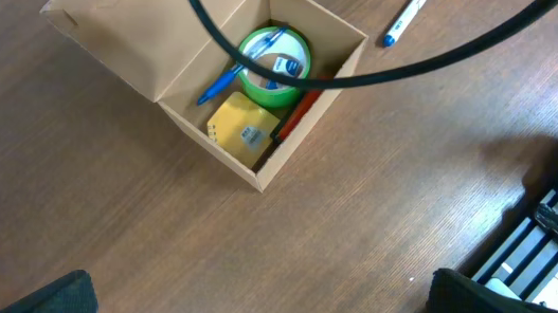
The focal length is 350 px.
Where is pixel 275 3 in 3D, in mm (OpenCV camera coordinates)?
(-4, -182, 414)

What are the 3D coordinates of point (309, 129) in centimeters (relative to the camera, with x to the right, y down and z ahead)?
(3.8, -3.4, 44.0)

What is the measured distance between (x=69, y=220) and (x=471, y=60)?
1.851ft

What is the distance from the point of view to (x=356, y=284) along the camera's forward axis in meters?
0.401

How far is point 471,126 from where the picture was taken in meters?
0.443

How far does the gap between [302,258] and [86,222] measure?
27.6 cm

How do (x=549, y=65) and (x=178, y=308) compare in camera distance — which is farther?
(x=549, y=65)

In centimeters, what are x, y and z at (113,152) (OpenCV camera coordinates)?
(-21.9, -0.5, 44.6)

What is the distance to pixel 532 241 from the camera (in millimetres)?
389

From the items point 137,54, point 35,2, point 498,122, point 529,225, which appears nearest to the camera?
point 137,54

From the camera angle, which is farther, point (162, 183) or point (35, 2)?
point (35, 2)

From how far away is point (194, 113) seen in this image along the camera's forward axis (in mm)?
429

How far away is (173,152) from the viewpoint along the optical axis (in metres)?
0.443

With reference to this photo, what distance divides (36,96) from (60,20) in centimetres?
18.0

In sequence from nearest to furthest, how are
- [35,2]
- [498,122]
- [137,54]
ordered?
[137,54], [498,122], [35,2]

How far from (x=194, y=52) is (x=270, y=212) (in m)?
0.204

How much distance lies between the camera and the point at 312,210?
422 millimetres

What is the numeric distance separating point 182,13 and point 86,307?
0.353 metres

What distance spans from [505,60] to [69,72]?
595mm

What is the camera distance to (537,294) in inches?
14.78

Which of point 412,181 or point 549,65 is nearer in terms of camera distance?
point 412,181

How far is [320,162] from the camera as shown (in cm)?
43.6

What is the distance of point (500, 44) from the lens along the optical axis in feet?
1.540
